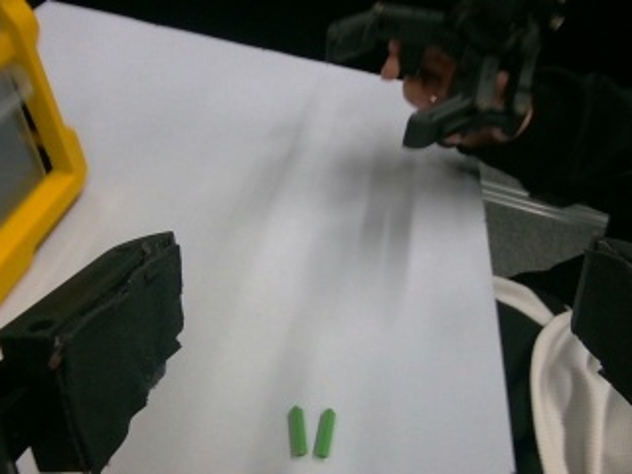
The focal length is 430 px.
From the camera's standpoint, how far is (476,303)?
0.305 metres

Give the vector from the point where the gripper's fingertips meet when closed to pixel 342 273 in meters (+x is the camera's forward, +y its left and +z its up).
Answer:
(0.195, -0.004, -0.019)

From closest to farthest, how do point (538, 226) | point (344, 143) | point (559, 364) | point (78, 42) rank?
point (559, 364) → point (344, 143) → point (78, 42) → point (538, 226)

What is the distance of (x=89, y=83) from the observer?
411mm

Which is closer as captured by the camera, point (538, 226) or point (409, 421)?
point (409, 421)

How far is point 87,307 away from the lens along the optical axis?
6.8 cm

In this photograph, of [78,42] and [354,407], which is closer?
[354,407]

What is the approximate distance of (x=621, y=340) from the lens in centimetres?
7.7

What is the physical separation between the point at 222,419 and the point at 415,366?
4.72 inches

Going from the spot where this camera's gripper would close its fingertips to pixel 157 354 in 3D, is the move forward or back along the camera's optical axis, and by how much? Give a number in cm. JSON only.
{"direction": "back", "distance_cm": 2.7}

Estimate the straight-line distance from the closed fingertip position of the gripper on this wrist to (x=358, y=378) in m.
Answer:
0.165

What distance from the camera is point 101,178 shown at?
1.101 feet

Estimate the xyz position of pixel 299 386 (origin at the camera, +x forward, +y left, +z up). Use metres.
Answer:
(0.251, 0.009, -0.087)

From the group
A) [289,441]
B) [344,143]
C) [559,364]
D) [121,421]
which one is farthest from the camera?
[344,143]

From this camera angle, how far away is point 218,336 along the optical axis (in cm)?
26.4

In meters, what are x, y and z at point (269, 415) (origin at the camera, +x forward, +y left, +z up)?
(0.238, 0.025, -0.099)

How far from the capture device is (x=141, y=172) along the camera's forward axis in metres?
0.345

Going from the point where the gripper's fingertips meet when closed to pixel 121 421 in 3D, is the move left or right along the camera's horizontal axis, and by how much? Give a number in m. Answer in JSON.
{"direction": "left", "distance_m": 0.049}

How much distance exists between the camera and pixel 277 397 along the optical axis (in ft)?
0.804

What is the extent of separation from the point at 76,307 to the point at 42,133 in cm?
25.9

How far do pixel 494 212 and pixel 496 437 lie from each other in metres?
1.276

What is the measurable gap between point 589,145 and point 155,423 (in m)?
0.369

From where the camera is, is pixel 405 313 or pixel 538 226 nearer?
pixel 405 313

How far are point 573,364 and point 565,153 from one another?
16.6cm

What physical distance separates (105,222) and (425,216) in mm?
245

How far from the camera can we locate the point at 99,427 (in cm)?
6.9

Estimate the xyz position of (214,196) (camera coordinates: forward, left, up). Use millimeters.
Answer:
(340, 79, 32)
